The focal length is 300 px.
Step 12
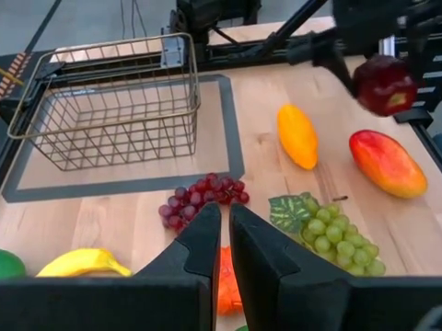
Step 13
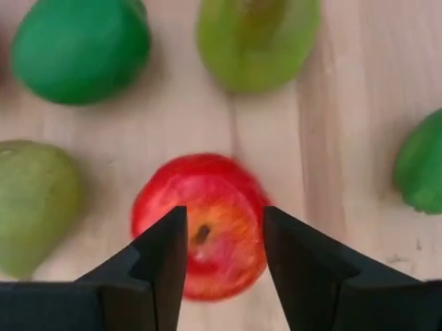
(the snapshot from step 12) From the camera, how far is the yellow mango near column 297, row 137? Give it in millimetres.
Its depth is about 467mm.
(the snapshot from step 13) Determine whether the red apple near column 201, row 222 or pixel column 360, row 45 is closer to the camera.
It looks like the red apple near column 201, row 222 is nearer.
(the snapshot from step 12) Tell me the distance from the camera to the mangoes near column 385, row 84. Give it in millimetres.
Its depth is about 357mm.
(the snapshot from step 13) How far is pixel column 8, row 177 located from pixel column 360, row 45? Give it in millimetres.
Straight line: 236mm.
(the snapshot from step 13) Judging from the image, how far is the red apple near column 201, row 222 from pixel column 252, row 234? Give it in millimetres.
Estimated: 24mm.
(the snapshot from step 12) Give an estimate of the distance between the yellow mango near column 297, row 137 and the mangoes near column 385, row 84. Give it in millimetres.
roughly 141mm
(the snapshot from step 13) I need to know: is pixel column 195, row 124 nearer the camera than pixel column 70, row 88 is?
No.
